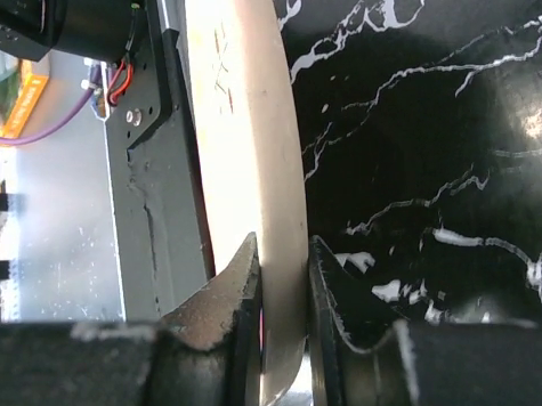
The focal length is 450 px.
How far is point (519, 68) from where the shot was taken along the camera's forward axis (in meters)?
0.153

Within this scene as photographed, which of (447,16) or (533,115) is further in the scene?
(447,16)

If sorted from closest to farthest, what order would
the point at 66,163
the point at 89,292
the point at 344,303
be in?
1. the point at 344,303
2. the point at 89,292
3. the point at 66,163

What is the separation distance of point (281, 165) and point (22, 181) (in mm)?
639

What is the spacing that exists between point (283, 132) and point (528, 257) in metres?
0.100

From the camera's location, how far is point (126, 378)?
33 mm

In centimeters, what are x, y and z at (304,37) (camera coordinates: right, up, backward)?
(1.8, 8.9, -23.5)

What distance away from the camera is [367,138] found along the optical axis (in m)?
0.202

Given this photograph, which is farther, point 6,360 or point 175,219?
point 175,219

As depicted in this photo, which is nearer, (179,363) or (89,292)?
(179,363)

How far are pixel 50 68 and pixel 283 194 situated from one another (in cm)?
55.8

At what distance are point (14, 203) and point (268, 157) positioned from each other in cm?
68.3

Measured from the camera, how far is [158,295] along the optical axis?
33.4cm

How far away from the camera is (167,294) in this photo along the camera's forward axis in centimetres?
32.5

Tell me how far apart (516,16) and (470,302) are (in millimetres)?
106

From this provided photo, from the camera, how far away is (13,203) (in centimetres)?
68.0

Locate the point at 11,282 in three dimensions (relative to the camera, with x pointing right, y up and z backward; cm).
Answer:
(-37.6, -11.5, -66.8)

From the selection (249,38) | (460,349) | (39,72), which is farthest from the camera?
(39,72)

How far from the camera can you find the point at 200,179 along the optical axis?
315 millimetres

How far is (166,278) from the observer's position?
12.92 inches

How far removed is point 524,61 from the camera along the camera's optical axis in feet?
0.497

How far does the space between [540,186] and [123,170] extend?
32.3 cm

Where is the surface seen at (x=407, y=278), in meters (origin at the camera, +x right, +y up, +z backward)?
(0.057, -0.032, -0.185)
